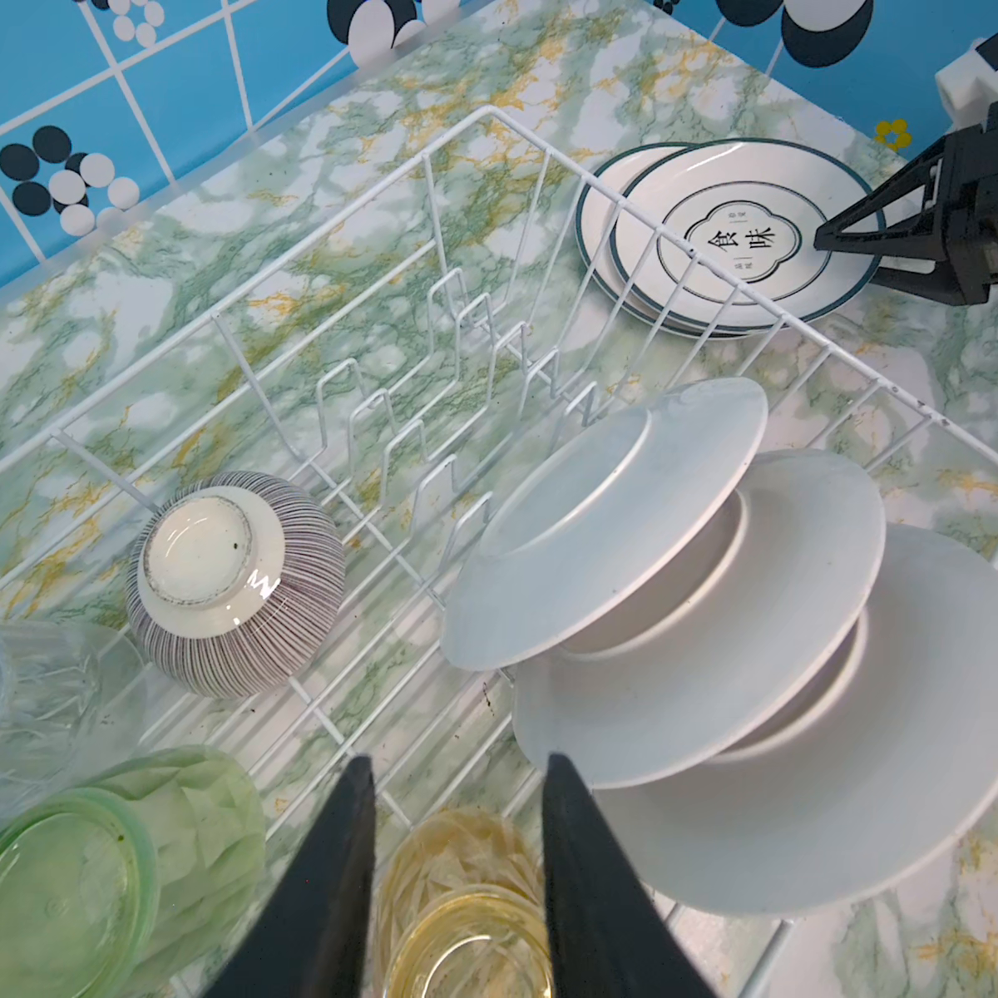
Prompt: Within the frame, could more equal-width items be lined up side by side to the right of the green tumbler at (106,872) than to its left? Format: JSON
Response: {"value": "yes"}

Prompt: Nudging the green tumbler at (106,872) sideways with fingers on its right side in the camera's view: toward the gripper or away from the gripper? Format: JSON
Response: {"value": "away from the gripper"}

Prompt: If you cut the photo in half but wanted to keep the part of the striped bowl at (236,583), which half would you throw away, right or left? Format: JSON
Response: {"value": "right"}

